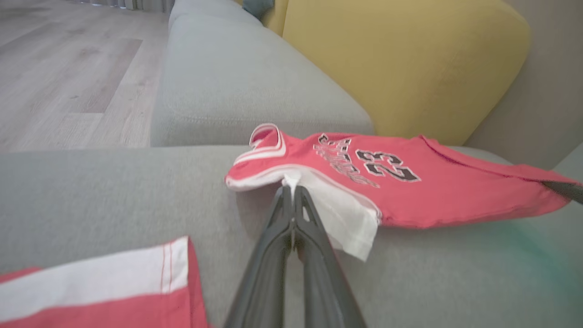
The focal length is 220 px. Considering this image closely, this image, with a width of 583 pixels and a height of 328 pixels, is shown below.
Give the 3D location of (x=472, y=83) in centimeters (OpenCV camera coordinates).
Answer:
(44.1, -22.4, 53.0)

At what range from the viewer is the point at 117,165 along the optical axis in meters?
0.255

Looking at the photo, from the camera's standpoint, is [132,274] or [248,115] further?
[248,115]

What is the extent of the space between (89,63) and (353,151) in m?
1.646

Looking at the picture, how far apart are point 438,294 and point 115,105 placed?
1296mm

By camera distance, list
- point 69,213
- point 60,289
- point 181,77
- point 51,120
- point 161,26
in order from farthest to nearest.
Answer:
point 161,26
point 51,120
point 181,77
point 69,213
point 60,289

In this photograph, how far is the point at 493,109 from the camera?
657mm

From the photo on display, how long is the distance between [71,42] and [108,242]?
2.066m

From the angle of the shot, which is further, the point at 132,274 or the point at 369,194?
the point at 369,194

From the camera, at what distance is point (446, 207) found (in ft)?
0.863

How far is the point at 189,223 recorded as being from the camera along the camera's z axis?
20.7 cm

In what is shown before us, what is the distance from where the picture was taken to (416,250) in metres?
0.234

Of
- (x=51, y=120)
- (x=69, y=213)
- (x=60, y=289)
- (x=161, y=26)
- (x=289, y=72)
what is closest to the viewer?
(x=60, y=289)

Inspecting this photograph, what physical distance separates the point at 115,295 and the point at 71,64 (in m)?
1.689

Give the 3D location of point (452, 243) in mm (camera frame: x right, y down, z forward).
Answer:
(184, 81, 252)

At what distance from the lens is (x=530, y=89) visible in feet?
1.903

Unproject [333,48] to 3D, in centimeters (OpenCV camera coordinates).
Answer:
(16.0, -48.9, 86.1)

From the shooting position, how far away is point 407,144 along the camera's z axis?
1.413ft

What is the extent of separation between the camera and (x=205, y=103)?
45.5 centimetres

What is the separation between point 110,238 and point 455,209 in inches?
14.04

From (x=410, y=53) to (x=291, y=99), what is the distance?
1.096 feet

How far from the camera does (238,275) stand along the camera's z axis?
17.9cm
